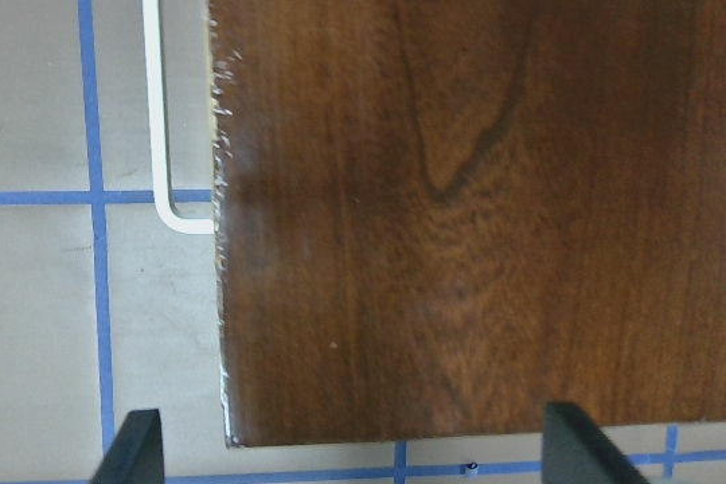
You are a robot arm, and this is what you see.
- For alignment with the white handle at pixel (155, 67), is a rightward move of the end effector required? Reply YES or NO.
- NO
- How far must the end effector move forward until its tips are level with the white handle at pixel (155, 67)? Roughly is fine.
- ~32 centimetres
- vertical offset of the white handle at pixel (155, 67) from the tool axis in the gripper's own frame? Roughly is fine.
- up: 12 centimetres
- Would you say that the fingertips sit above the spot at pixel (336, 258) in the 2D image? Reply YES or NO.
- NO
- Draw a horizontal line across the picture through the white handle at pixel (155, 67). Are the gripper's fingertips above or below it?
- below
